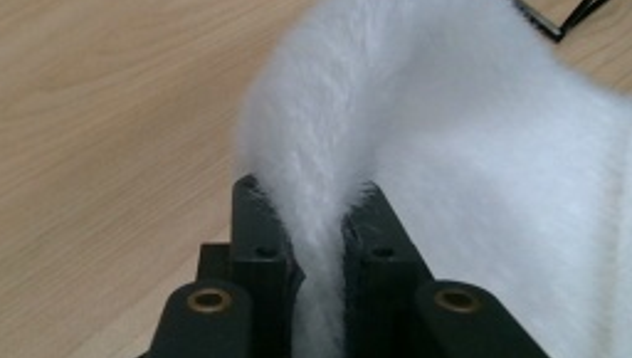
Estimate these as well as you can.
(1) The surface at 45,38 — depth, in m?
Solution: It's about 0.232m away.
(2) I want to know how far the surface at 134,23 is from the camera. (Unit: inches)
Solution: 9.4in.
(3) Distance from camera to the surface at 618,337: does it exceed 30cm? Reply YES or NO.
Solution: NO
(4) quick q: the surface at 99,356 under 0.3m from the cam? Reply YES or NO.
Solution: YES
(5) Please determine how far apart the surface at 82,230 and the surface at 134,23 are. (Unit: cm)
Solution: About 10.1cm, straight-line.
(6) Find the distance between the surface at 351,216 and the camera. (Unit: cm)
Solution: Depth: 9.4cm.
